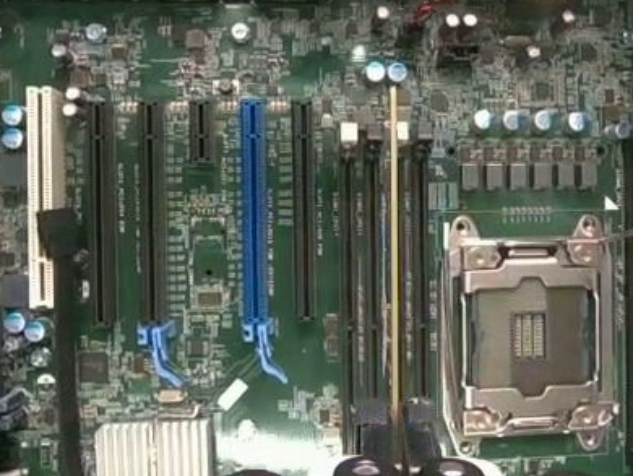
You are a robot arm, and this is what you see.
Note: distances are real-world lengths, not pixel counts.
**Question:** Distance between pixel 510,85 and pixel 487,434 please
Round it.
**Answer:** 15 cm

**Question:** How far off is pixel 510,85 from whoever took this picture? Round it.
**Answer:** 27 cm

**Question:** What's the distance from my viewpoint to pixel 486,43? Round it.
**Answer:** 27 cm

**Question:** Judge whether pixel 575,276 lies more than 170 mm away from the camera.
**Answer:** yes

